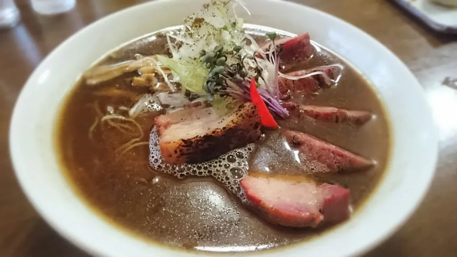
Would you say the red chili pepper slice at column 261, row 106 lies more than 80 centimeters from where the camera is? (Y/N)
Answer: N
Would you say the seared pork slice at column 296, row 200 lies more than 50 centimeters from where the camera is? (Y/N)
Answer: N
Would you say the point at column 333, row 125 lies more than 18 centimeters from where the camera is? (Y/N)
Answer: Y
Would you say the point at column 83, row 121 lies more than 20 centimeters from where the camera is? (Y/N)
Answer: Y
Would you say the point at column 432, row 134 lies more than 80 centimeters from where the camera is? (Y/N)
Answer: N
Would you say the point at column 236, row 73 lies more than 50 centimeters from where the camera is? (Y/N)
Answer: N
